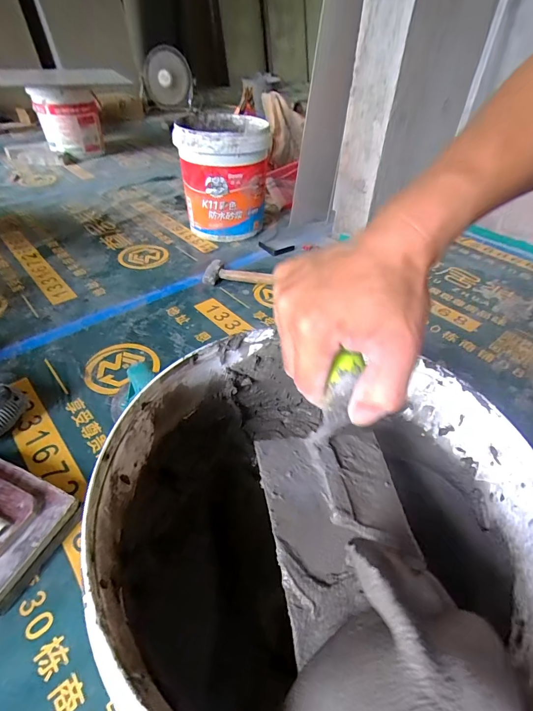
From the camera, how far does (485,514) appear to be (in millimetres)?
297

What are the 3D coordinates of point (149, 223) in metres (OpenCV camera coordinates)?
(-0.423, -0.474, 1.317)

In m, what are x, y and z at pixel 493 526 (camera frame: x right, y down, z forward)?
(0.180, 0.136, 0.290)

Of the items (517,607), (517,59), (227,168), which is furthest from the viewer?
(517,59)

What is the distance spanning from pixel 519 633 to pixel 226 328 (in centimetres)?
79.4

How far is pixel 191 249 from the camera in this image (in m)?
1.220

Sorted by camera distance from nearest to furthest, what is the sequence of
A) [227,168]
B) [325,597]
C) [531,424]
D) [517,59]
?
[325,597] < [531,424] < [227,168] < [517,59]

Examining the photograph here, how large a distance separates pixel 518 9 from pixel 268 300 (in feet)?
4.051

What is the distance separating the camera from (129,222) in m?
1.317

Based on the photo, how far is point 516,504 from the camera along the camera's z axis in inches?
10.54

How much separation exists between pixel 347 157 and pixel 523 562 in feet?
4.009

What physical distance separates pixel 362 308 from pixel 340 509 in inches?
5.26

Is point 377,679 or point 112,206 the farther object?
point 112,206

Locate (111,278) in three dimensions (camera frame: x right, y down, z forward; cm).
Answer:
(-45.0, -22.4, 106.3)

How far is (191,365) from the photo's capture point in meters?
0.324

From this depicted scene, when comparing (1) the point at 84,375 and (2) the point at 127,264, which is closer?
(1) the point at 84,375

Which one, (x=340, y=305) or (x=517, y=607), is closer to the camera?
(x=340, y=305)

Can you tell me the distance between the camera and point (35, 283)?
1.027 m

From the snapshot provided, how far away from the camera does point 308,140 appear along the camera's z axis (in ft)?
3.773

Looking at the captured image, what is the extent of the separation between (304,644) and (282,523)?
0.061 m

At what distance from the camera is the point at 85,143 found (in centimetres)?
172.6

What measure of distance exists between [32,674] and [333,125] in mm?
1344

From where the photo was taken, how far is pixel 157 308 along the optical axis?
0.974 m
